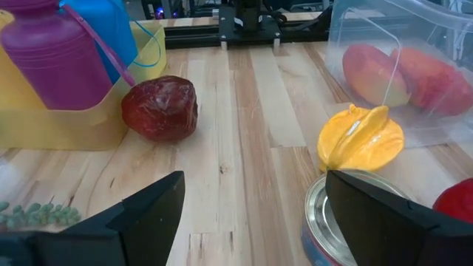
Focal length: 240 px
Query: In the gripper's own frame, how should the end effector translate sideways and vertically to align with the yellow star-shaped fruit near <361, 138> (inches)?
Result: 4.1 in to the right, 0.9 in down.
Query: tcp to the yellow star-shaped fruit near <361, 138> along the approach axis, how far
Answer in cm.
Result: 11.3 cm.
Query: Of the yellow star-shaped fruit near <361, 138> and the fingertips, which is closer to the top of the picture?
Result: The yellow star-shaped fruit near <361, 138>.
